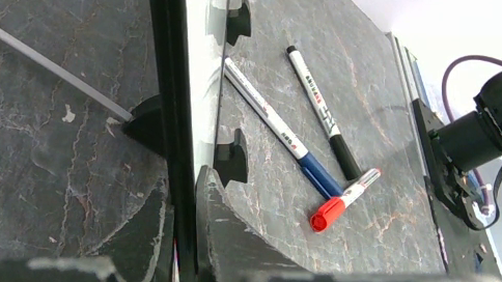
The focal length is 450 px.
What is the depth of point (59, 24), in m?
0.25
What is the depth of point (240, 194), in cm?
27.3
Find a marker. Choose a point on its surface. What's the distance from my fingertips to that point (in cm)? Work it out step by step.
Where the fingertips would meet: at (186, 177), depth ≈ 14.9 cm
Marker: at (349, 164), depth ≈ 38.0 cm
Forward = object depth − fingertip depth = 38.0 − 14.9 = 23.1 cm
Right of the fingertips ≈ 13.4 cm
Down from the fingertips ≈ 1.7 cm
Total distance = √(forward² + right² + down²) = √(23.1² + 13.4² + 1.7²) = 26.8 cm
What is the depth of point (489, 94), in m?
0.52
